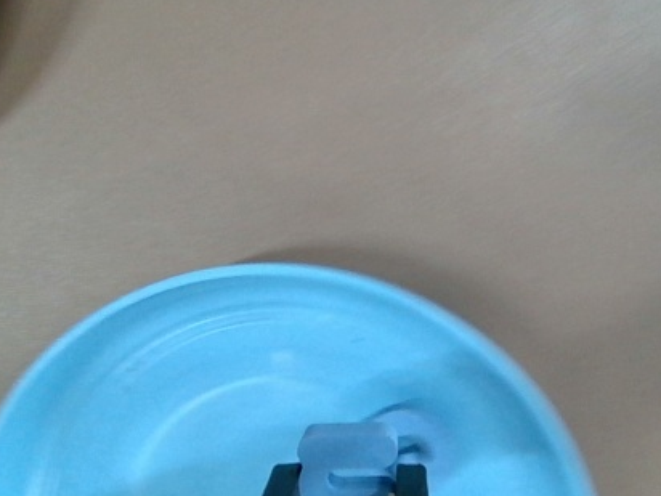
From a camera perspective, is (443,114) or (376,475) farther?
(443,114)

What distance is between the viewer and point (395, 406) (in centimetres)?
20.0

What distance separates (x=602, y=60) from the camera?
0.628 feet

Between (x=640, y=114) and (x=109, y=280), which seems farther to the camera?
(x=109, y=280)

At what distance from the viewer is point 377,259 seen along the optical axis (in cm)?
20.6

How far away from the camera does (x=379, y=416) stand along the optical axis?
20.0 cm

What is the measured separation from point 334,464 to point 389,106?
0.374ft

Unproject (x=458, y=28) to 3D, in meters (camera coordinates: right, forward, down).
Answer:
(0.041, 0.197, -0.070)

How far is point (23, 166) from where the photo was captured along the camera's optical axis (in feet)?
0.71

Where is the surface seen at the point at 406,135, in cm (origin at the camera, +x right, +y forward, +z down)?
(2.5, 20.1, -3.6)

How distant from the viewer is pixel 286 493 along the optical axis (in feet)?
0.46

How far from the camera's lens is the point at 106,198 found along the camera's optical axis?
21.6 cm

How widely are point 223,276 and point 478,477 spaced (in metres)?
0.10

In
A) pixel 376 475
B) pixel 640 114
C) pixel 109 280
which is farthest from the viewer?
pixel 109 280

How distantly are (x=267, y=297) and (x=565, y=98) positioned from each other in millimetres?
114

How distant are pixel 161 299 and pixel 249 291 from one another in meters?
0.03

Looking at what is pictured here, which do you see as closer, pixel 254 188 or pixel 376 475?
pixel 376 475

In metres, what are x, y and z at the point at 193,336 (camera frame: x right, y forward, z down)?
(-0.044, 0.204, 0.029)

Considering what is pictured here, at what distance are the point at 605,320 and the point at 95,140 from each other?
179 mm

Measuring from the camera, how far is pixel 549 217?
197 millimetres

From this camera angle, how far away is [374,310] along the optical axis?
0.625ft

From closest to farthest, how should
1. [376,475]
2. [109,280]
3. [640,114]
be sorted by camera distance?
[376,475] → [640,114] → [109,280]

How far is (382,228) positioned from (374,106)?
39 millimetres
